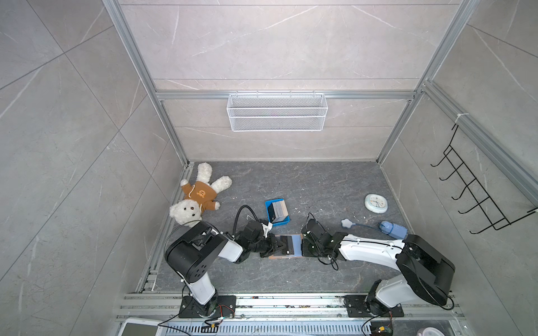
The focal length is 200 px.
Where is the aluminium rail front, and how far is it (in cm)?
(267, 314), 74.0 cm
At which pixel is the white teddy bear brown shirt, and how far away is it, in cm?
(199, 195), 97.4 cm
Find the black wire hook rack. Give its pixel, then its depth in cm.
(463, 174), 73.6 cm
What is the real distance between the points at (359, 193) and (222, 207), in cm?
72.0
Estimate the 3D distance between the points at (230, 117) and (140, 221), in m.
0.59
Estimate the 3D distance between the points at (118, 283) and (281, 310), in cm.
61.4
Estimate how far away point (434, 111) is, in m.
0.85
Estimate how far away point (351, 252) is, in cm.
58.9
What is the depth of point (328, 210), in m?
1.02
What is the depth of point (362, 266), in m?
0.85
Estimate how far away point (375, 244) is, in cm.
53.6
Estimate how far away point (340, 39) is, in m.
0.78
